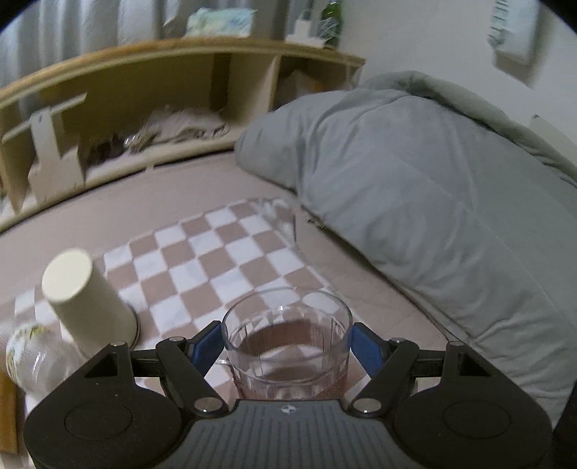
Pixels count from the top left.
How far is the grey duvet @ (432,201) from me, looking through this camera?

The z-distance from the camera to the grey duvet @ (432,201) is 36.9 centimetres.

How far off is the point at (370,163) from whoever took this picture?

The image puts the point at (370,163) at a depth of 42.4 centimetres.

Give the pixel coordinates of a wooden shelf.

(180,90)

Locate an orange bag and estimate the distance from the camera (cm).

The camera can't see the orange bag from here.

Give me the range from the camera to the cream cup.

From the viewpoint of this photo, the cream cup is 17.1 centimetres away.

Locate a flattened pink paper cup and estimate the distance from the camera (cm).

I don't see the flattened pink paper cup anywhere in the frame.

